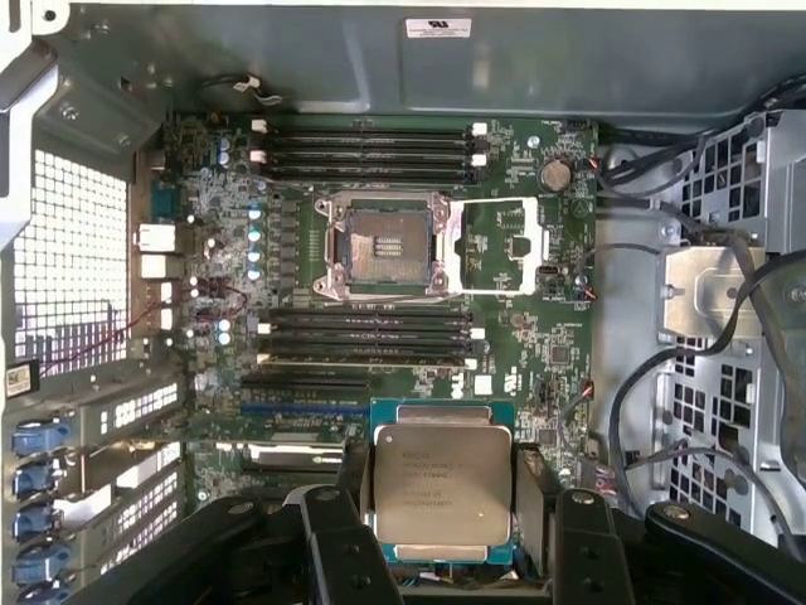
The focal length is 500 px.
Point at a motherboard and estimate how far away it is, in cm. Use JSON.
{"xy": [384, 257], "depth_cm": 34.5}
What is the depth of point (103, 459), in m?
0.262
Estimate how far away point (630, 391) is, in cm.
36.6
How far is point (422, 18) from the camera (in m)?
0.224
